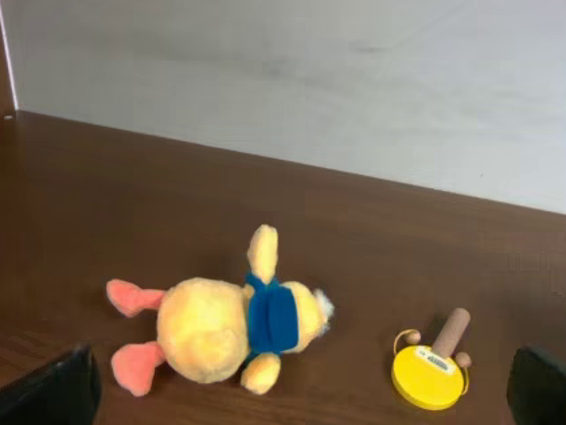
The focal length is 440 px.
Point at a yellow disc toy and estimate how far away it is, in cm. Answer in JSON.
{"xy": [429, 378], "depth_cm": 31.0}
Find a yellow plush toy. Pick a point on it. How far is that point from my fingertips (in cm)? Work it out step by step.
Where the fingertips would meet: pixel (302, 372), depth ~ 9.5 cm
Yellow plush toy: pixel (229, 324), depth ~ 27.1 cm
Forward = object depth - fingertip depth = 27.1 - 9.5 = 17.6 cm
Right of the fingertips ~ -4.7 cm
Down from the fingertips ~ 3.3 cm
Total distance = sqrt(forward**2 + right**2 + down**2) = sqrt(17.6**2 + (-4.7)**2 + 3.3**2) = 18.5 cm
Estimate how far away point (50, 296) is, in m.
0.34
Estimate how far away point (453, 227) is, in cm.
52.7
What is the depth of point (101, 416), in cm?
26.2
